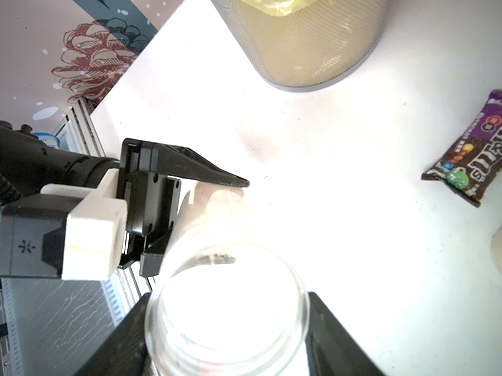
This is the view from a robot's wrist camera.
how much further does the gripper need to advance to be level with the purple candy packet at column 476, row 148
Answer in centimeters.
17.6 cm
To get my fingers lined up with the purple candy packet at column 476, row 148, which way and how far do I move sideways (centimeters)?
Right 27.9 cm
